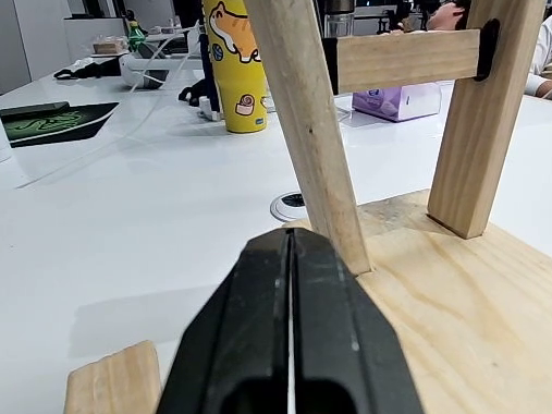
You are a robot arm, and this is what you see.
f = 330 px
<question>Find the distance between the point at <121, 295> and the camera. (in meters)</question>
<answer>0.218</answer>
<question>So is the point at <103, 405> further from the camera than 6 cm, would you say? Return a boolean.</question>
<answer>True</answer>
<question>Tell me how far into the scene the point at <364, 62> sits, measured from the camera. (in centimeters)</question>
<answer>16.1</answer>
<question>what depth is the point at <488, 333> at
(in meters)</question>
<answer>0.146</answer>
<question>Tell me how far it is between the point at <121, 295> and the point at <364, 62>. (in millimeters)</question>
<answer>202</answer>
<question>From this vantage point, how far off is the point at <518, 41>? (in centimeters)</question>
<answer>17.6</answer>
